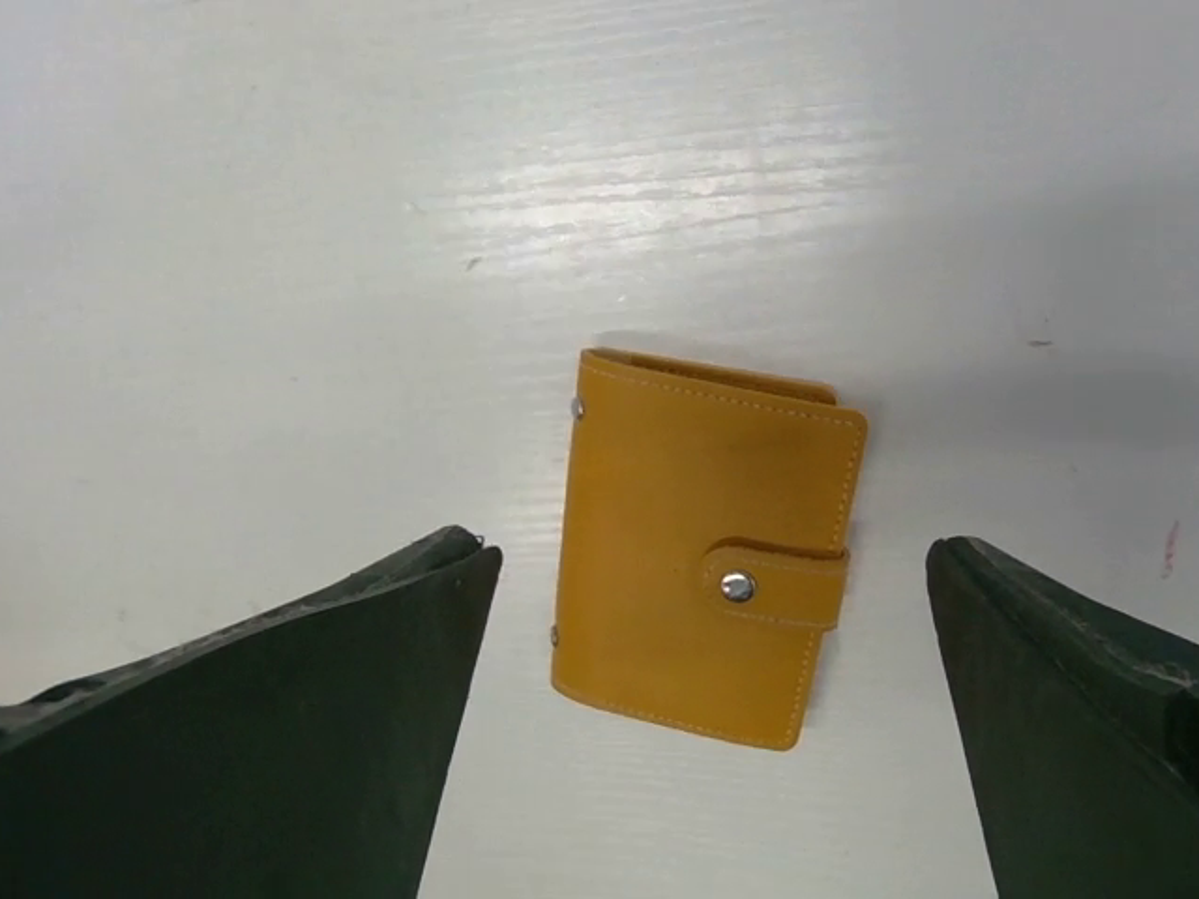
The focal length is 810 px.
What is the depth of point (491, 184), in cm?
22.4
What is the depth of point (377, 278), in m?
0.24
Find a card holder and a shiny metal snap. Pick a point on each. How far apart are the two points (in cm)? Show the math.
Card holder: pixel (714, 450), depth ≈ 21.6 cm
Shiny metal snap: pixel (737, 585), depth ≈ 22.0 cm
Gap across the image ≈ 3.7 cm
Depth gap = 22.0 - 21.6 = 0.4 cm
Distance = √(gap across the image² + depth gap²) = √(3.7² + 0.4²) = 3.7 cm
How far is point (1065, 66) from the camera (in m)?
0.19
